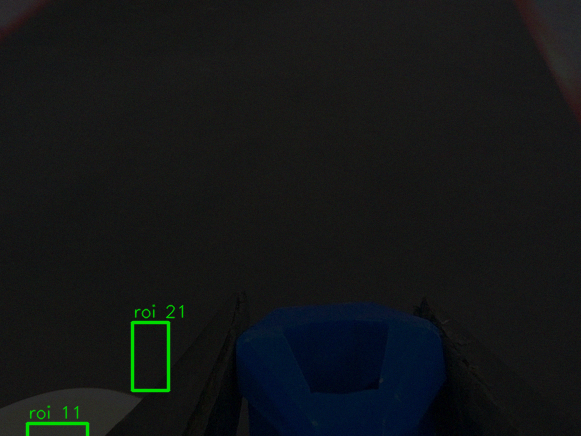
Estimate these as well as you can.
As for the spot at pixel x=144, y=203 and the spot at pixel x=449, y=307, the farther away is the spot at pixel x=144, y=203.
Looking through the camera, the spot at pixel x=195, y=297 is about 41.2 centimeters away.
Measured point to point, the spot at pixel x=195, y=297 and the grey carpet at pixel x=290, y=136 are 30.3 centimeters apart.
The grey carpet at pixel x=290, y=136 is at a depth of 58.4 centimeters.
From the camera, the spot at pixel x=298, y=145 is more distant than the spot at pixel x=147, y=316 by 16.9 centimeters.
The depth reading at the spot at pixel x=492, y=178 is 49.3 centimeters.
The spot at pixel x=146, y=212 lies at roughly 50.6 centimeters from the camera.
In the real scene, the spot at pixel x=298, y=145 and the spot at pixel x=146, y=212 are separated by 24.5 centimeters, point to point.
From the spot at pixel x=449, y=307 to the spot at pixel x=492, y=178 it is 21.6 centimeters.
